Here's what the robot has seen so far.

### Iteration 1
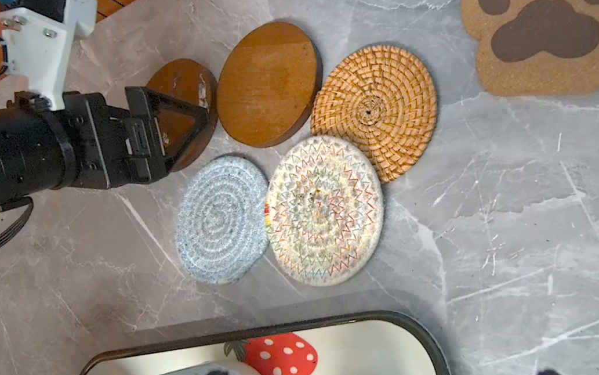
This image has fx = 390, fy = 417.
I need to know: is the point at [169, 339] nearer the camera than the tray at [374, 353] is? No

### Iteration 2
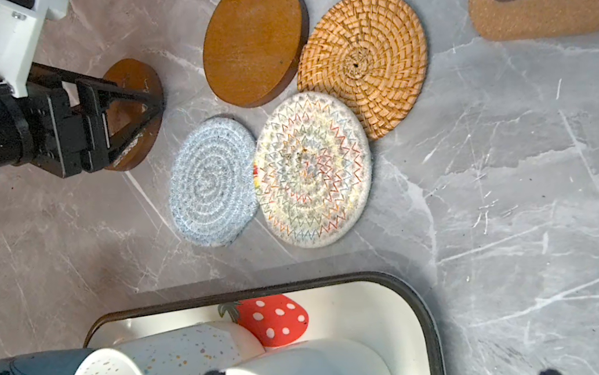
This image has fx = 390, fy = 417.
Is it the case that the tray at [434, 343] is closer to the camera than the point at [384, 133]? Yes
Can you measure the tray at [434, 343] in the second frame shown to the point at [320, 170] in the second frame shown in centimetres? 13.3 cm

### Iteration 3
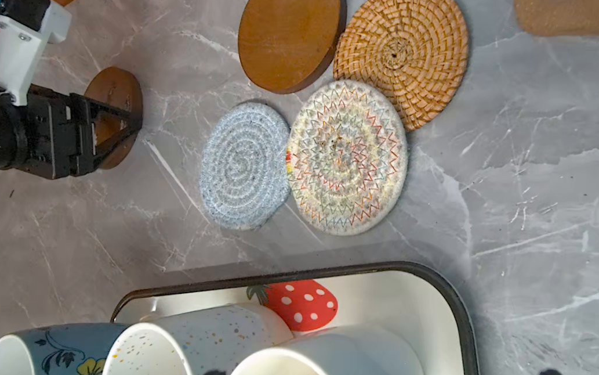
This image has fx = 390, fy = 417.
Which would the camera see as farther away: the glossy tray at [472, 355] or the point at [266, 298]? The point at [266, 298]
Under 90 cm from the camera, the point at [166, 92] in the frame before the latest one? Yes
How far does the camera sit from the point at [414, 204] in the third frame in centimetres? 25.9 cm
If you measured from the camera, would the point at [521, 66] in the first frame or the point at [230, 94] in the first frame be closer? The point at [521, 66] in the first frame
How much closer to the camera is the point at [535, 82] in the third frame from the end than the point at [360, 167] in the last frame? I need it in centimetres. 5.2 cm
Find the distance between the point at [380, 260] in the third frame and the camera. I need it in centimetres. 27.1 cm
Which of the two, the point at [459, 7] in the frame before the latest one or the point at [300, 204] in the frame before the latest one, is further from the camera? The point at [300, 204] in the frame before the latest one
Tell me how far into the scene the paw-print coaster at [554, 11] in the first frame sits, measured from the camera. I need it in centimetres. 22.6 cm
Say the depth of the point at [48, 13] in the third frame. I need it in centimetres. 37.9 cm
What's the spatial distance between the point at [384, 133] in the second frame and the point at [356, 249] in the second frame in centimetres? 7.9 cm
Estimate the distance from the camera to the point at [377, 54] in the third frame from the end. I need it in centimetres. 30.3 cm
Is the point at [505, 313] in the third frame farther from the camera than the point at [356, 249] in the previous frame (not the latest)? No
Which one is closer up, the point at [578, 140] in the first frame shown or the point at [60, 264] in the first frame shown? The point at [578, 140] in the first frame shown
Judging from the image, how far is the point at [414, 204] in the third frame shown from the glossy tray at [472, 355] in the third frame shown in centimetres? 9.5 cm
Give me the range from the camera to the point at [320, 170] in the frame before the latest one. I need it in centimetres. 28.7 cm
